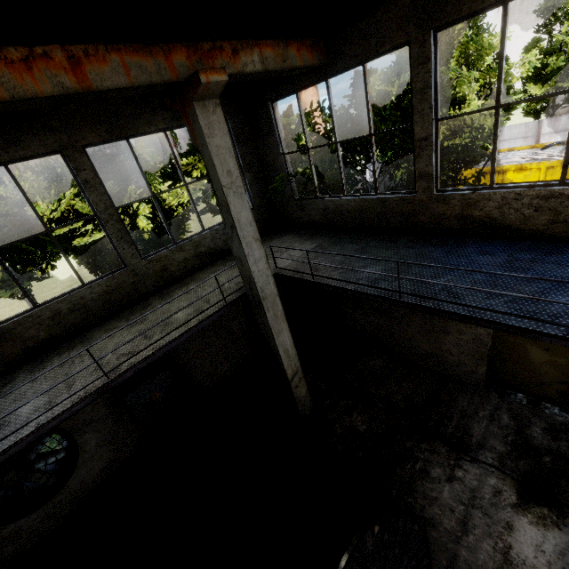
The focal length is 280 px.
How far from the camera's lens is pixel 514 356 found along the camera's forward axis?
6.57 meters

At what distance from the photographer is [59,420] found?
433 centimetres

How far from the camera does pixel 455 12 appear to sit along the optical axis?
4289 millimetres

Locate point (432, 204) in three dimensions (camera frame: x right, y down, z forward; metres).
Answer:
(3.06, -1.66, 5.88)

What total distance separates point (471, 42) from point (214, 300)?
13167 mm

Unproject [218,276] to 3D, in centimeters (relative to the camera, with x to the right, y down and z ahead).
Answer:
(-170, -19, 732)

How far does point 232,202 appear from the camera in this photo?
5.01m

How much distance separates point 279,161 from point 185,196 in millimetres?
4394

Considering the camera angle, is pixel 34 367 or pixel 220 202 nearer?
pixel 220 202

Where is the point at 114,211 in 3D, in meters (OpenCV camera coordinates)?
(-3.83, -1.65, 6.40)

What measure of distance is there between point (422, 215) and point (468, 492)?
18.2 feet

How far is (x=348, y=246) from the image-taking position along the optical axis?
6.88 meters

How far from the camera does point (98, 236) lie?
9992 mm

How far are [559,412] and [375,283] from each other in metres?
5.38

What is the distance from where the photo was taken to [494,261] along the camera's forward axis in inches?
187

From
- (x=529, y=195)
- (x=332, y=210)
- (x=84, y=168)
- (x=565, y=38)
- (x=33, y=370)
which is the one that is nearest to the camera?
(x=529, y=195)

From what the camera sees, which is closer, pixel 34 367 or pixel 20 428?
pixel 20 428

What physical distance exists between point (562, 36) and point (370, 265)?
25.1 metres

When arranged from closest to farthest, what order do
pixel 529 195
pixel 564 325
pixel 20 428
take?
1. pixel 564 325
2. pixel 20 428
3. pixel 529 195

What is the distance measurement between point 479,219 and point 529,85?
22534 mm

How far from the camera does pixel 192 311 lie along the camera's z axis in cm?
599

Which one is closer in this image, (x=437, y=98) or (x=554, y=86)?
(x=437, y=98)

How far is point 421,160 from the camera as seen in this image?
18.4 ft
